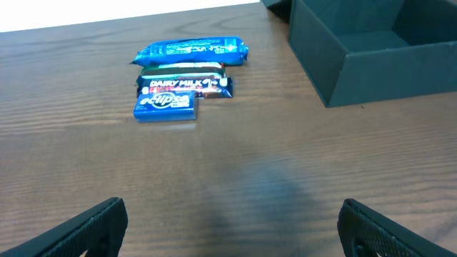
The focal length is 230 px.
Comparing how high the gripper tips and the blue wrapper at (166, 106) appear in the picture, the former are lower.
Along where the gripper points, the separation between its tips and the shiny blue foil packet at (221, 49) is 30cm.
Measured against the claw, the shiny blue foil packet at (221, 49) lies left.
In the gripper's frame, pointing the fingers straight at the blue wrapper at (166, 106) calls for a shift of 8cm to the left and 3cm down.
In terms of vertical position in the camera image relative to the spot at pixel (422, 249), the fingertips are further up.
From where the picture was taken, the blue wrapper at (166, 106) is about 30cm away.
